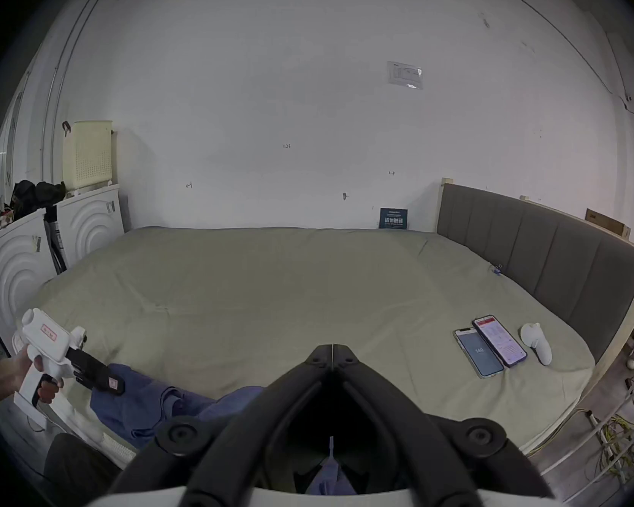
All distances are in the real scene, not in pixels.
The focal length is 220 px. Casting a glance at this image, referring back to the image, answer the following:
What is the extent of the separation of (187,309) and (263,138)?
98.7 centimetres

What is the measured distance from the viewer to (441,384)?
11.75 inches

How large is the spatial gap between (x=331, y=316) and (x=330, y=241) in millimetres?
533

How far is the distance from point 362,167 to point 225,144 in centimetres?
80.9

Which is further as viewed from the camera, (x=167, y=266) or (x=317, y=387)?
(x=167, y=266)

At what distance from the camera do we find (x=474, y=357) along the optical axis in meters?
0.337

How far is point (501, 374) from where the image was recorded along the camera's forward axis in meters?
0.279

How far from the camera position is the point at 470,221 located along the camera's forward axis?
32.43 inches

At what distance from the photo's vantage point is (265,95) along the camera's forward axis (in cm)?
98.4

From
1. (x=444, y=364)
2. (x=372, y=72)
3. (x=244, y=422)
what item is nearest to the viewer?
(x=244, y=422)

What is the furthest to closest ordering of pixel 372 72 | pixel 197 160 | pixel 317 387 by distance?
pixel 197 160 → pixel 372 72 → pixel 317 387

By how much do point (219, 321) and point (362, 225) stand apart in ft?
3.302

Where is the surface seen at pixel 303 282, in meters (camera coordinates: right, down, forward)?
(-0.040, 0.086, 0.632)

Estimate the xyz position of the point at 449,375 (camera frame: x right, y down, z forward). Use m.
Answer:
(0.244, 0.232, 0.314)

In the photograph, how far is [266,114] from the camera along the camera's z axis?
102.9 centimetres

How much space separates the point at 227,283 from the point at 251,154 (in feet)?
2.726

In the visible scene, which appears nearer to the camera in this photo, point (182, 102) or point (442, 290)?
point (442, 290)

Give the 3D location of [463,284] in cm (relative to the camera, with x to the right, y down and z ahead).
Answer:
(46.3, 10.1, 57.9)

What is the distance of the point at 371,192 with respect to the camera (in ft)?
3.924

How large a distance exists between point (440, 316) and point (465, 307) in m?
0.098

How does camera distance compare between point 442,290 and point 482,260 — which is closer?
point 442,290

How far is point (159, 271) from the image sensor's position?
650 millimetres

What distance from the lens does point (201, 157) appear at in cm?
111.1
